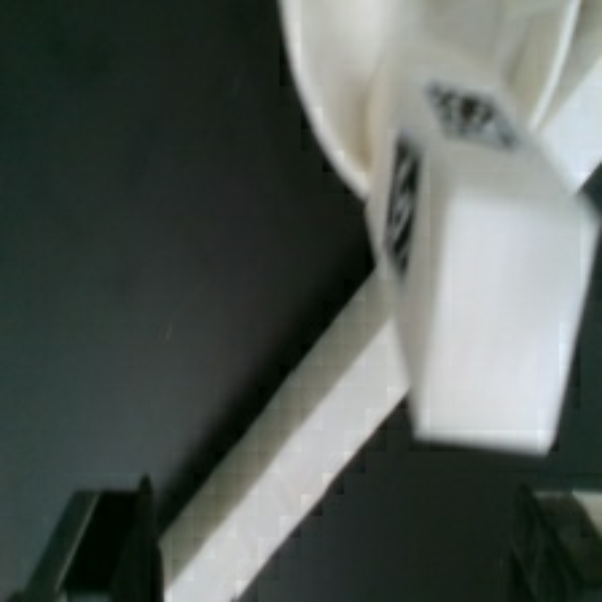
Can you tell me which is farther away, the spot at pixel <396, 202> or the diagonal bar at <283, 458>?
My answer is the diagonal bar at <283, 458>.
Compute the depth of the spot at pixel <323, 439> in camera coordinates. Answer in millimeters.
Looks like 171 millimeters.
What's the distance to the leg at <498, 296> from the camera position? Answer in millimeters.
Around 91 millimeters.
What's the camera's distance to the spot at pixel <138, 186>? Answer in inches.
6.9 inches, roughly.
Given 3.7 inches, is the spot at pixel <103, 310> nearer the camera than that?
no
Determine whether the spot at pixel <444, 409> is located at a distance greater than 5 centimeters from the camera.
yes
